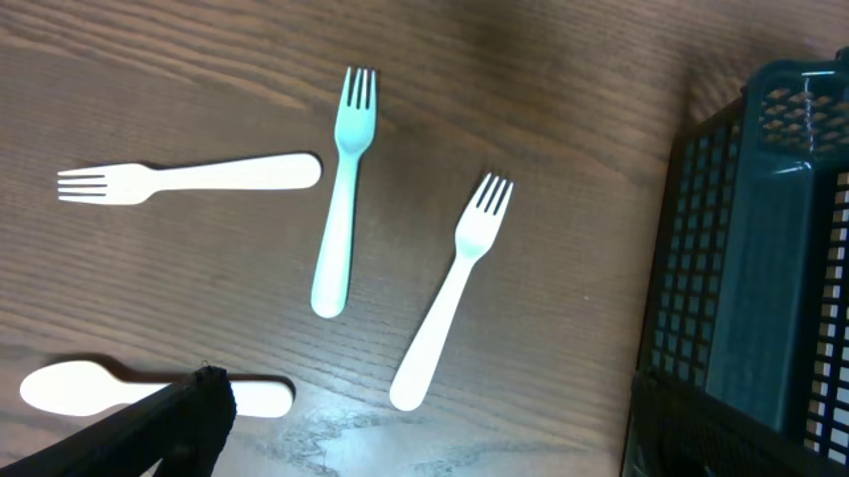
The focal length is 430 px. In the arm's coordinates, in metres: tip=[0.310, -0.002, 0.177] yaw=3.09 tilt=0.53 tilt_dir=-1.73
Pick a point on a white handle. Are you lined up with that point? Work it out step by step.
White handle: at (414, 375)
Spot straight below the gripper: (409, 310)
Offset right in the picture: about 0.004 m
Offset up in the picture: about -0.042 m
Picture right, in the arm's axes = (cos(yaw), sin(yaw)) = (cos(3.09), sin(3.09)) = (-0.999, 0.052)
Picture up, in the arm's axes = (-sin(yaw), cos(yaw)) = (-0.052, -0.999)
Move = offset right * picture right + offset up * picture up = 0.004 * (-0.999, 0.052) + (-0.042) * (-0.052, -0.999) = (-0.002, 0.042) m
Goal = tip + move = (0.310, -0.002) + (-0.002, 0.042) = (0.308, 0.040) m
Length of the move = sqrt((-0.002)^2 + 0.042^2) = 0.042 m
Lined up (within 0.02 m)? 0.042 >= 0.02, so no
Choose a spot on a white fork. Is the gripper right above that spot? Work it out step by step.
White fork: at (120, 184)
Spot straight below the gripper: (409, 310)
Offset right in the picture: about -0.188 m
Offset up in the picture: about 0.078 m
Picture right, in the arm's axes = (cos(yaw), sin(yaw)) = (cos(3.09), sin(3.09)) = (-0.999, 0.052)
Picture up, in the arm's axes = (-sin(yaw), cos(yaw)) = (-0.052, -0.999)
Move = offset right * picture right + offset up * picture up = -0.188 * (-0.999, 0.052) + 0.078 * (-0.052, -0.999) = (0.184, -0.088) m
Goal = tip + move = (0.310, -0.002) + (0.184, -0.088) = (0.494, -0.090) m
Length of the move = sqrt(0.184^2 + (-0.088)^2) = 0.204 m
Lined up (within 0.02 m)? 0.204 >= 0.02, so no
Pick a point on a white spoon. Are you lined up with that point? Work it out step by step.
White spoon: at (72, 388)
Spot straight below the gripper: (409, 310)
Offset right in the picture: about -0.210 m
Offset up in the picture: about -0.050 m
Picture right, in the arm's axes = (cos(yaw), sin(yaw)) = (cos(3.09), sin(3.09)) = (-0.999, 0.052)
Picture up, in the arm's axes = (-sin(yaw), cos(yaw)) = (-0.052, -0.999)
Move = offset right * picture right + offset up * picture up = -0.210 * (-0.999, 0.052) + (-0.050) * (-0.052, -0.999) = (0.212, 0.039) m
Goal = tip + move = (0.310, -0.002) + (0.212, 0.039) = (0.522, 0.037) m
Length of the move = sqrt(0.212^2 + 0.039^2) = 0.216 m
Lined up (within 0.02 m)? 0.216 >= 0.02, so no
